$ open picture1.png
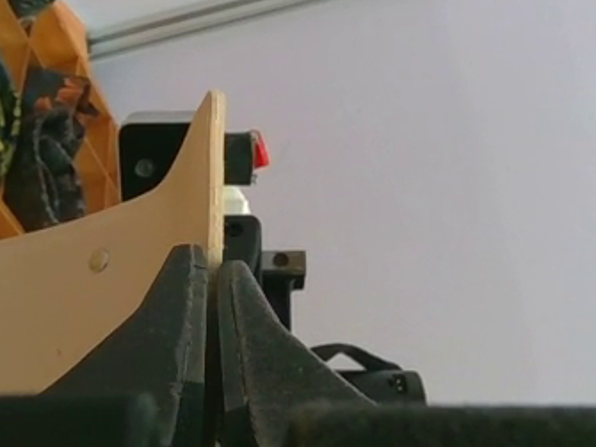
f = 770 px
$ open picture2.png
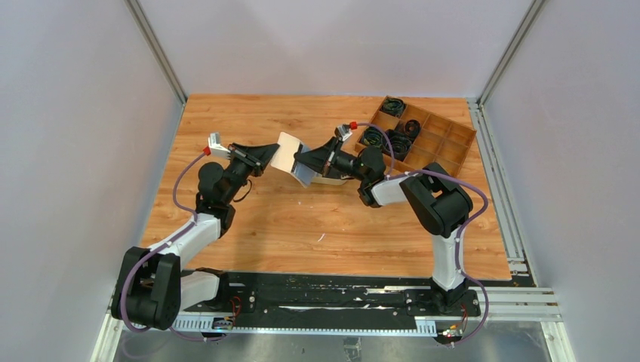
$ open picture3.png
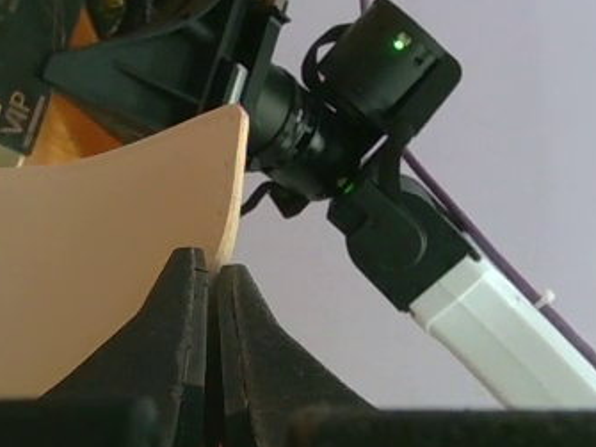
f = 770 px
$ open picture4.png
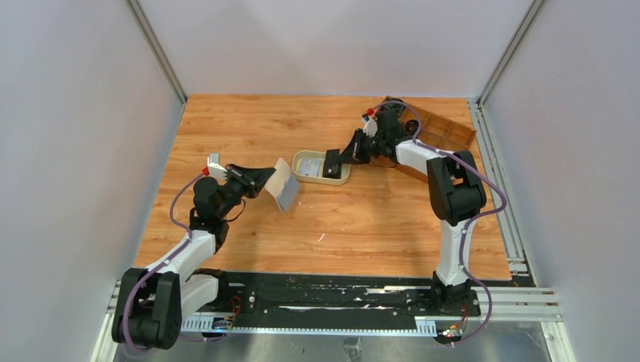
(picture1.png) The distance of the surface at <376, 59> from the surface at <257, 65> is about 14.7 cm.
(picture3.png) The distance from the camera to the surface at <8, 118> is 32.5 cm.
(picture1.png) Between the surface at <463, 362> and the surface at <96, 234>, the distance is 74.8 cm.
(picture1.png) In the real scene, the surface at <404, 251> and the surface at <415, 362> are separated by 12.3 cm, point to point.
